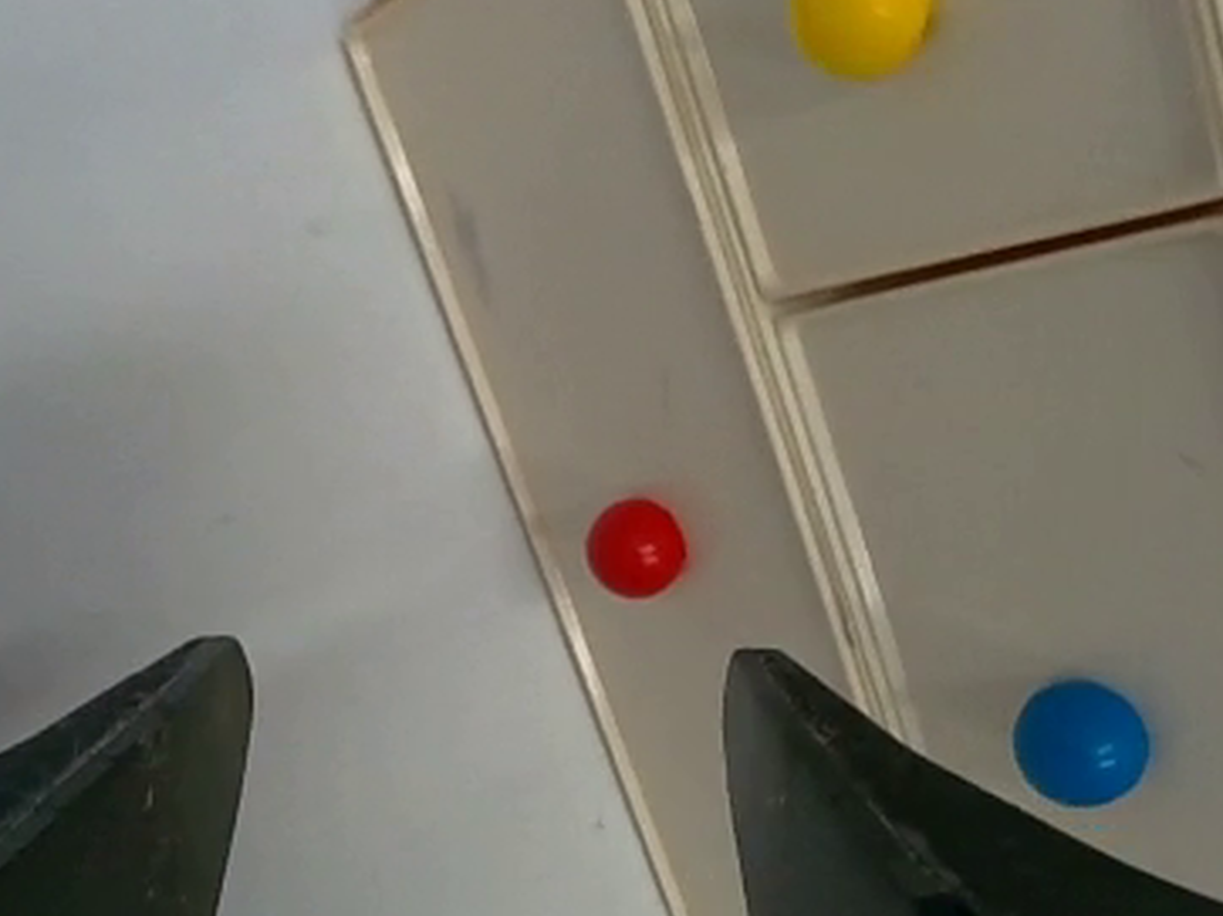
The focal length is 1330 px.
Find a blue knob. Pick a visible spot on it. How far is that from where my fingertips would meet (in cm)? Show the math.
Where the fingertips would meet: pixel (484, 672), depth ≈ 14.9 cm
Blue knob: pixel (1082, 745), depth ≈ 19.4 cm
Ahead = object depth − fingertip depth = 19.4 − 14.9 = 4.5 cm
Right of the fingertips ≈ 8.6 cm
Down from the fingertips ≈ 1.6 cm
Straight-line distance = √(ahead² + right² + down²) = √(4.5² + 8.6² + 1.6²) = 9.8 cm
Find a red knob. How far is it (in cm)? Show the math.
Position in the image: (633, 549)
Edges: (589, 547), (687, 547)
Apparent span = 687 − 589 = 98 px
Actual span ≈ 1.8 cm
Distance = focal length × actual span / apparent span = 1330 × 1.8 / 98 = 24.4 cm
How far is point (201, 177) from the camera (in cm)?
24.1
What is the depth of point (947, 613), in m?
0.214
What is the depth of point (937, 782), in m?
0.101
